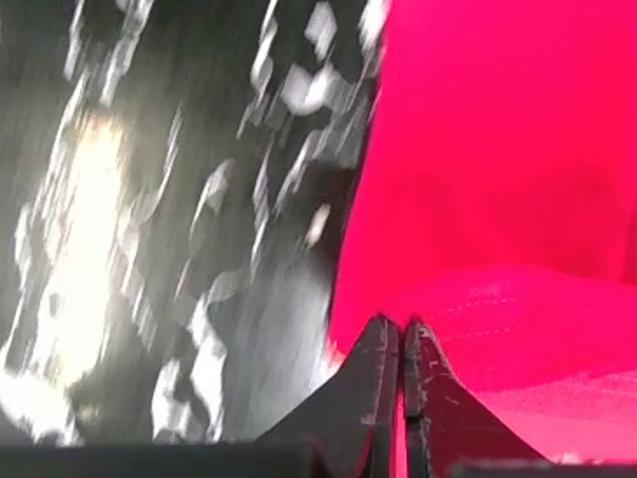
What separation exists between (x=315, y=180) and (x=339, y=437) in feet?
0.56

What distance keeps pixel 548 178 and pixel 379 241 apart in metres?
0.07

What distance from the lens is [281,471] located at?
0.03m

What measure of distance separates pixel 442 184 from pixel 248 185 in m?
0.07

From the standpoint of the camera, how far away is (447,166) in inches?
9.38

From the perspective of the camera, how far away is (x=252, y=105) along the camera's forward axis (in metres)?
0.24

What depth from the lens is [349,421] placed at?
0.294 ft

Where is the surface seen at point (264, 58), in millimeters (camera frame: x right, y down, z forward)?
(-18, -62, 240)

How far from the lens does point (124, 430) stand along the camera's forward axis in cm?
26.5

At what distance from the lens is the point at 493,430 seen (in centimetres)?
8.5

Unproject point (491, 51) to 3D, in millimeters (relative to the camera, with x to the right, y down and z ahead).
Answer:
(60, -65, 231)

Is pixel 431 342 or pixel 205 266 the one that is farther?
pixel 205 266

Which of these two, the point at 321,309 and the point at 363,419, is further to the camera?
the point at 321,309

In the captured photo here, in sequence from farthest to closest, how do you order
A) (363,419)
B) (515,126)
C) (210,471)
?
(515,126) > (363,419) > (210,471)

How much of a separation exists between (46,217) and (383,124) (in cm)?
12.1

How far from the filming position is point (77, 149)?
244 mm

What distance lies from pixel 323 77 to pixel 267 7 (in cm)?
2.9

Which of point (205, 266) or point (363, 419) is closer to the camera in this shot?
point (363, 419)

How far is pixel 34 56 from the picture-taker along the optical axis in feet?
0.78

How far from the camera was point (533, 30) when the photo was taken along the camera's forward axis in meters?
0.23

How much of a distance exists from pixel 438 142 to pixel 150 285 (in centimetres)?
11.5

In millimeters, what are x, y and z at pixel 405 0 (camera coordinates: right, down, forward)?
(30, -81, 232)

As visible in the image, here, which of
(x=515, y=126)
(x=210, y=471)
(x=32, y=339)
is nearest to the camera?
(x=210, y=471)
